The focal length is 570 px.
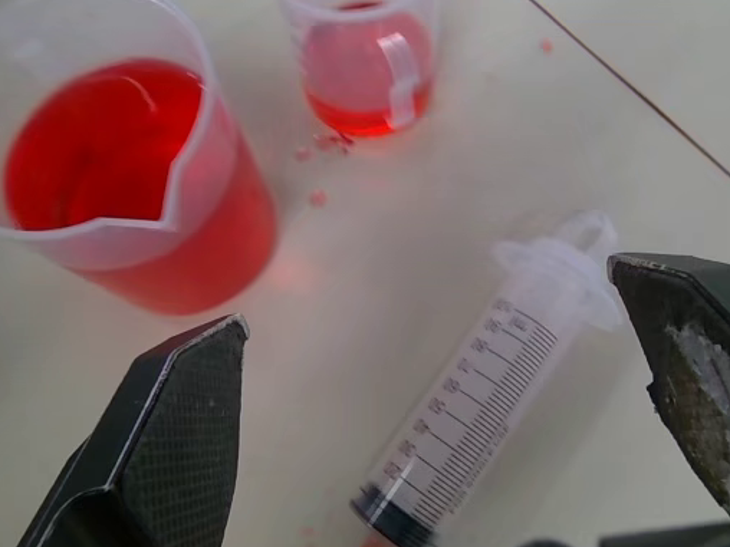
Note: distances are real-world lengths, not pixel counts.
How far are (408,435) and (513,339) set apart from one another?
58 millimetres

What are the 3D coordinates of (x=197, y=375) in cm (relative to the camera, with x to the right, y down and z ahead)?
(-2.4, 1.4, 8.0)

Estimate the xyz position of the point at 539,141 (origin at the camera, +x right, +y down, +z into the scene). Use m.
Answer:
(0.084, -0.064, 0.273)

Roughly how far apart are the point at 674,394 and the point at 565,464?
0.144 meters

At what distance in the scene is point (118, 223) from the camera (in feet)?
0.542

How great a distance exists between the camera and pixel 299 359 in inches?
9.31

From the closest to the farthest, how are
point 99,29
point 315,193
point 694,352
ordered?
point 694,352
point 99,29
point 315,193

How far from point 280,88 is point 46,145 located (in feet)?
0.379

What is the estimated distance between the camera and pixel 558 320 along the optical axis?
0.763 ft

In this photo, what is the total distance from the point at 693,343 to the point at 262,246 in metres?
0.193

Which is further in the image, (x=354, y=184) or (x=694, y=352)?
(x=354, y=184)

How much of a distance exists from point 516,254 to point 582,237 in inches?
1.26

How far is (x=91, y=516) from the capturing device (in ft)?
0.193

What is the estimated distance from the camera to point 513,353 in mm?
227

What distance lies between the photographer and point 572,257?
246 mm

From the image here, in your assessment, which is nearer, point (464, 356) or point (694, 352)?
point (694, 352)

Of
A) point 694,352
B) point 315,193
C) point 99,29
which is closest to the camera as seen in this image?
point 694,352

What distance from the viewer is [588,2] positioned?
304 mm

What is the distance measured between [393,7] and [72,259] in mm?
146

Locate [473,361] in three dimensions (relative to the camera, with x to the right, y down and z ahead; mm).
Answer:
(44, 35, 228)

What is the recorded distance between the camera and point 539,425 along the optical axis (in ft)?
0.710

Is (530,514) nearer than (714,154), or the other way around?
(530,514)

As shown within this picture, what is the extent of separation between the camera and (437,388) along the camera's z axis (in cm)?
22.5
